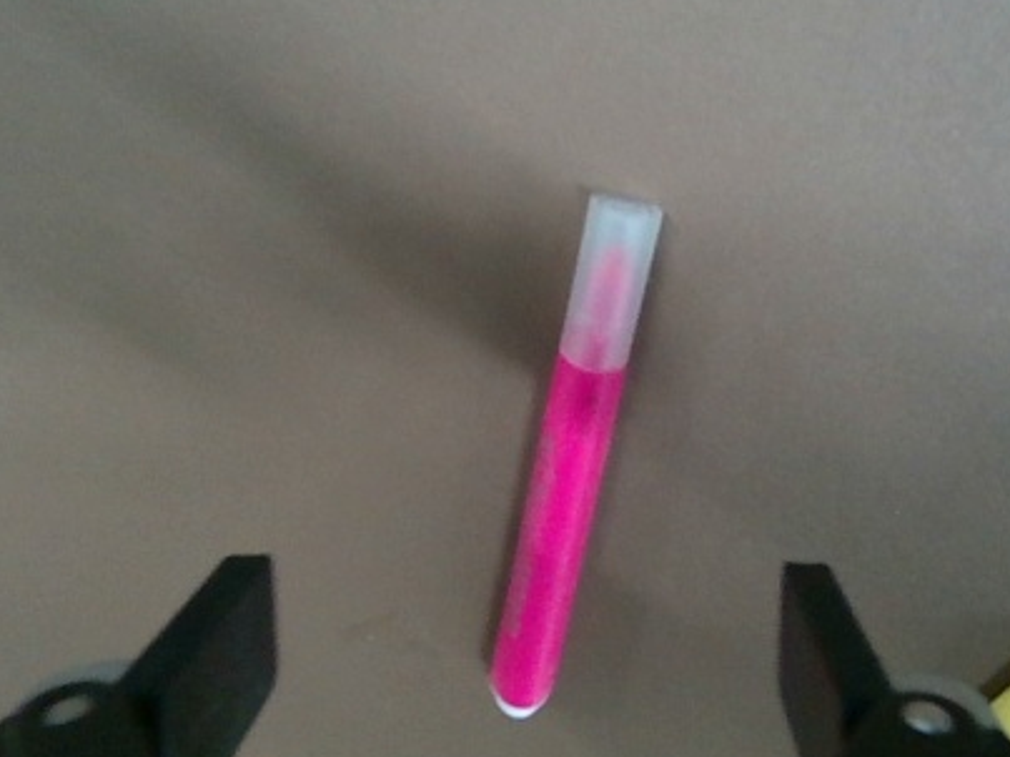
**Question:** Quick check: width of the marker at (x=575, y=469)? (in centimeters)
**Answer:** 1.6 cm

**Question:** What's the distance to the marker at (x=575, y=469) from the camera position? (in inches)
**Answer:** 8.5 in

